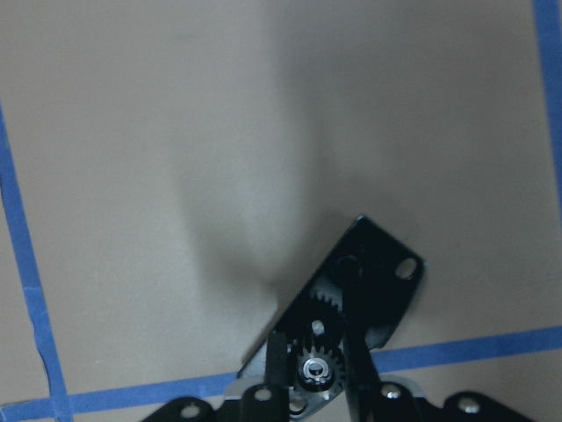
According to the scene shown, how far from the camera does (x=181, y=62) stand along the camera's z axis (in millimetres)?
178

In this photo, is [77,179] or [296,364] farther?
[77,179]

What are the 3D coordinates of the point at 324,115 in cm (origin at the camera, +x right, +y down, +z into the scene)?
(1.6, -4.0, 17.5)

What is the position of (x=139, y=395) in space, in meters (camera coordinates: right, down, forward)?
(-0.074, 0.092, 0.204)

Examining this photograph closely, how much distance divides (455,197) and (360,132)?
0.05 metres

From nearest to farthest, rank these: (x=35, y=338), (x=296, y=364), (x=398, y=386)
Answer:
1. (x=398, y=386)
2. (x=296, y=364)
3. (x=35, y=338)

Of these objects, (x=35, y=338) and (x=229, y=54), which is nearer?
(x=229, y=54)

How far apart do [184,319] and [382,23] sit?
158 mm

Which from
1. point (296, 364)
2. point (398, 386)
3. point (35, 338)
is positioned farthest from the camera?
point (35, 338)

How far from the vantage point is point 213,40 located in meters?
0.17

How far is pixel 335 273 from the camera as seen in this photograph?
17.9 centimetres

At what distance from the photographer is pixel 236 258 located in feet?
0.62

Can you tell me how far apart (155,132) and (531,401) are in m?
0.21

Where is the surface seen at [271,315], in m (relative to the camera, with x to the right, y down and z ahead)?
(-0.008, 0.049, 0.192)

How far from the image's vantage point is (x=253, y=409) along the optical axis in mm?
106

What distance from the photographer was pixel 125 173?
18.7 centimetres

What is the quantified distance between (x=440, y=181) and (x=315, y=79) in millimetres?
69

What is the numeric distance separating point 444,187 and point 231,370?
5.14 inches

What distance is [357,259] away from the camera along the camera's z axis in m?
0.18

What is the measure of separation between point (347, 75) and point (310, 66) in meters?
0.02

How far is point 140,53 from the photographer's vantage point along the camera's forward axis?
7.03 inches

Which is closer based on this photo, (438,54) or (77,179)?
(438,54)

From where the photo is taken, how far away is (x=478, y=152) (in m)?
0.17
